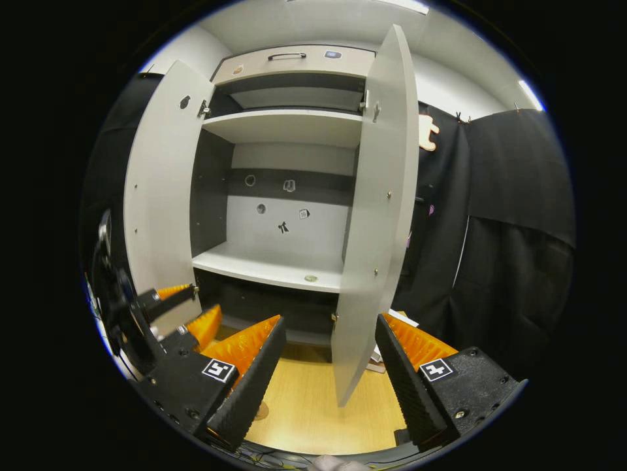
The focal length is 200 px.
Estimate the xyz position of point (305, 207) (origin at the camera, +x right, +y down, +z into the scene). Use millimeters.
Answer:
(-30, -118, 720)

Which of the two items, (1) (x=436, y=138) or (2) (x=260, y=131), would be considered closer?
(2) (x=260, y=131)

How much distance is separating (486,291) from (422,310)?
1.596 feet

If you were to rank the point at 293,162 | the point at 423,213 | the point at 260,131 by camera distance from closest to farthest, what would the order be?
the point at 260,131
the point at 293,162
the point at 423,213

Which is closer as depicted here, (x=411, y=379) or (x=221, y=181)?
(x=411, y=379)

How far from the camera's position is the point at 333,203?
2.326 feet

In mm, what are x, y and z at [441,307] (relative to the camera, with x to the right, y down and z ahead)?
(839, 524, 1009)

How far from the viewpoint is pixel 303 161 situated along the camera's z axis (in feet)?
2.213

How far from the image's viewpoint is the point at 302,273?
54.8cm

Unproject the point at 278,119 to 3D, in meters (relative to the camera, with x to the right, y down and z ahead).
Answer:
(-0.091, -0.327, 0.394)

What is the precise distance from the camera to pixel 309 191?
2.310 ft

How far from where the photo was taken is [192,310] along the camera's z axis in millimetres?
484

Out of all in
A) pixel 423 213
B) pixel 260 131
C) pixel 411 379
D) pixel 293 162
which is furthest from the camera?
pixel 423 213

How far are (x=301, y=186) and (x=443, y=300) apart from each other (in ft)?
3.770

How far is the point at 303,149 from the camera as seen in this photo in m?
0.662

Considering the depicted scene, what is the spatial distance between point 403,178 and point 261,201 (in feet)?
2.072

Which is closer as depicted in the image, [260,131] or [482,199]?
[260,131]

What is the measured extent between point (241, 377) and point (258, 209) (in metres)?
0.713

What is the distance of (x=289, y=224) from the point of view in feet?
2.425

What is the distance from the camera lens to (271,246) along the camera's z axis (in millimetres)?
766

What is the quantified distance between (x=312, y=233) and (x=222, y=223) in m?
0.353

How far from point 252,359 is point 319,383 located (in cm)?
53.9

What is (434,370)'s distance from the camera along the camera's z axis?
5.4 cm
